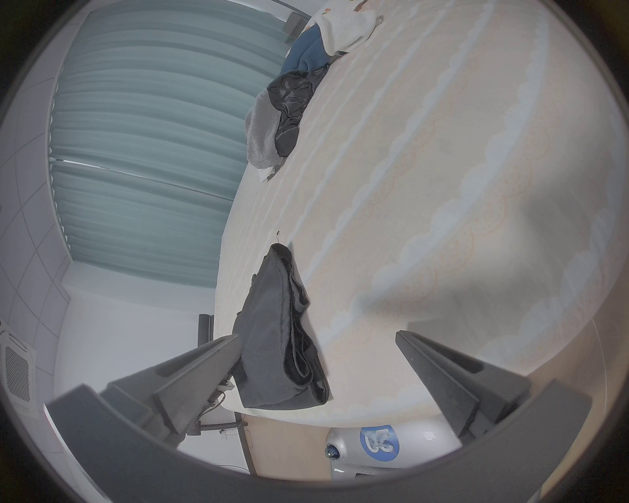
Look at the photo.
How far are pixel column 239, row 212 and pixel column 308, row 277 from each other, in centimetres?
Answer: ~77.0 cm
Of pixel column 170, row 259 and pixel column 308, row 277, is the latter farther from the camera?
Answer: no
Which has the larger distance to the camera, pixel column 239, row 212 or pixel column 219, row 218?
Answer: pixel column 219, row 218
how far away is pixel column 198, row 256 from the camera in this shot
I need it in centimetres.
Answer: ~195.8 cm
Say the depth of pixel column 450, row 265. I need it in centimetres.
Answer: ~8.0 cm
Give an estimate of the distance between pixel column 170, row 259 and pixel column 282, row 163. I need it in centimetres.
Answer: ~234.2 cm
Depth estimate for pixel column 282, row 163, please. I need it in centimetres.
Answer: ~37.3 cm
